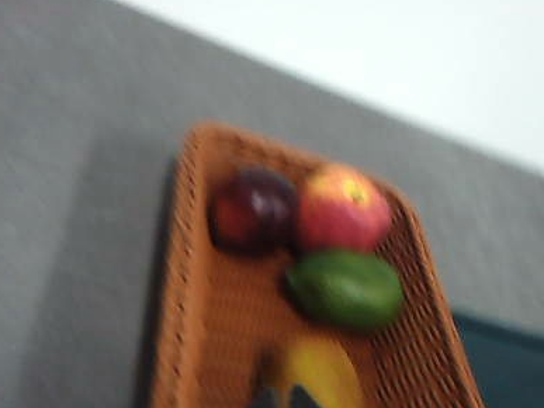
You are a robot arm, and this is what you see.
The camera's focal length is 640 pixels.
> If some code reports x(the red fruit at <253, 208>) > x(the green fruit at <345, 287>) for this photo, which way across the image, left or right, does its x-axis run?
left
> After mirroring the image horizontally, which of the two has the larger x coordinate, the green fruit at <345, 287> or the red fruit at <253, 208>?
the red fruit
